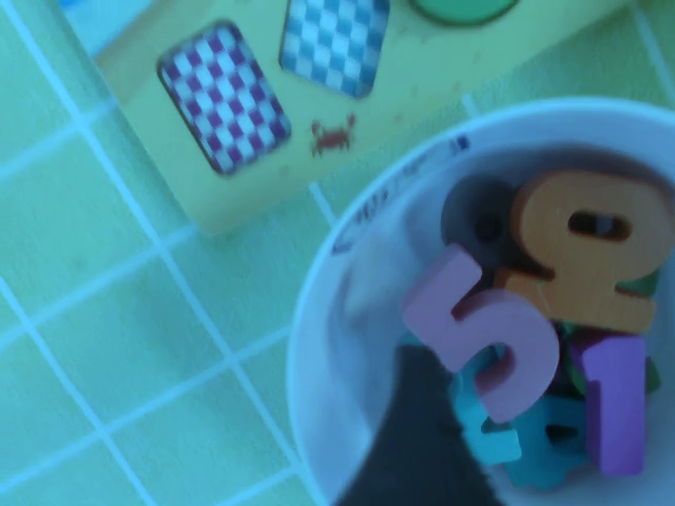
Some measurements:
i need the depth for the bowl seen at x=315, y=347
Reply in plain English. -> The bowl seen at x=315, y=347 has a depth from the camera of 16.7 centimeters.
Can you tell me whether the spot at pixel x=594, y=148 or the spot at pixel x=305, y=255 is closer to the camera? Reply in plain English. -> Of the spot at pixel x=305, y=255 and the spot at pixel x=594, y=148, the one nearer the lens is the spot at pixel x=594, y=148.
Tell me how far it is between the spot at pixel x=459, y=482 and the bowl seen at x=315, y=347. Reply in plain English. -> A straight line from the spot at pixel x=459, y=482 to the bowl seen at x=315, y=347 would be 10.0 centimeters long.
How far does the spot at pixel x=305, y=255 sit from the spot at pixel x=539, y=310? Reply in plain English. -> The distance of the spot at pixel x=539, y=310 from the spot at pixel x=305, y=255 is about 7.3 centimeters.
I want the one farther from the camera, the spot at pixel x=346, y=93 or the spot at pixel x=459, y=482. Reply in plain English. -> Of the spot at pixel x=346, y=93 and the spot at pixel x=459, y=482, the camera is farther from the spot at pixel x=346, y=93.
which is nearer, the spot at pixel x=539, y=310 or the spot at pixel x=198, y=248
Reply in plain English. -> Of the spot at pixel x=539, y=310 and the spot at pixel x=198, y=248, the camera is closer to the spot at pixel x=539, y=310.
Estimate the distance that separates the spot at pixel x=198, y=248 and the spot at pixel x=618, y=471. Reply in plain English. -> The actual distance between the spot at pixel x=198, y=248 and the spot at pixel x=618, y=471 is close to 13.2 centimeters.
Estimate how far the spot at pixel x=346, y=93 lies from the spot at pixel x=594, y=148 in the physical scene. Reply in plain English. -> Measured in 3D, the distance from the spot at pixel x=594, y=148 to the spot at pixel x=346, y=93 is 6.3 centimeters.
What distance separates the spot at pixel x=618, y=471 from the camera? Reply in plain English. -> From the viewpoint of this photo, the spot at pixel x=618, y=471 is 16.3 centimeters away.
